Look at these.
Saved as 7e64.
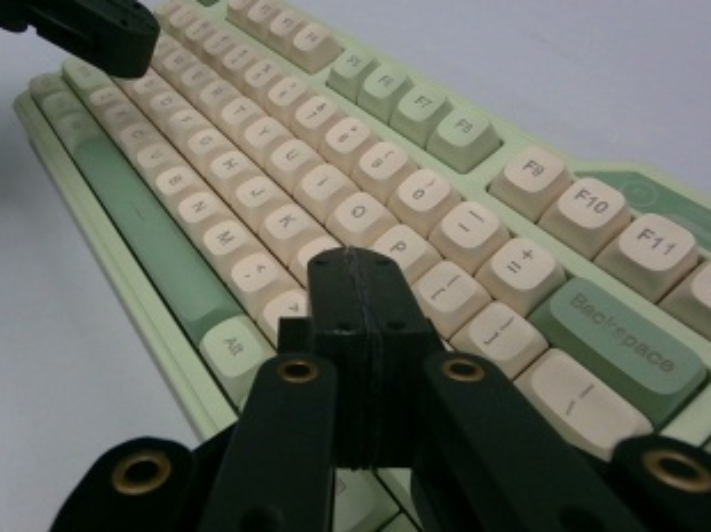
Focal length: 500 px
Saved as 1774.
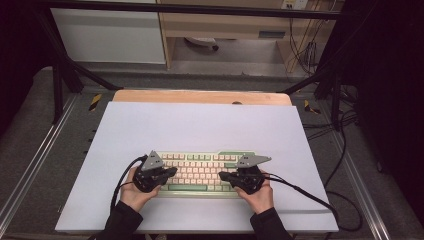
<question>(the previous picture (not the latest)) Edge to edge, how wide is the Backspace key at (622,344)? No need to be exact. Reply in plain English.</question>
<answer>The width across the Backspace key at (622,344) works out to 0.02 m.</answer>
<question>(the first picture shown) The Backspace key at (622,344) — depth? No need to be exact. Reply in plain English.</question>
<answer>Relative to the camera, the Backspace key at (622,344) sits at a depth of 0.12 m.</answer>
